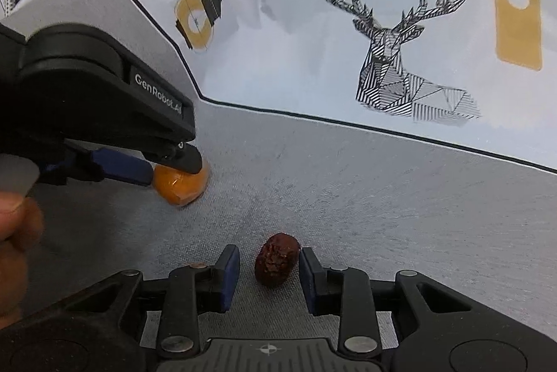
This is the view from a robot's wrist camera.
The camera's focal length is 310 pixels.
Q1. Thinking about the deer @ <397, 39>, would the dark red date @ <275, 264> need to go farther away from the camera or closer to the camera to end up in the same spot?
A1. farther

Q2. On the image's horizontal axis, does the dark red date @ <275, 264> fall left or right of the deer @ <397, 39>?
A2. left

Q3. Fingers open to 4cm. Is the dark red date @ <275, 264> too wide for them? Answer yes or no.
A3. no

Q4. Is the dark red date @ <275, 264> down or up from the deer @ <397, 39>, going by the image?
A4. down

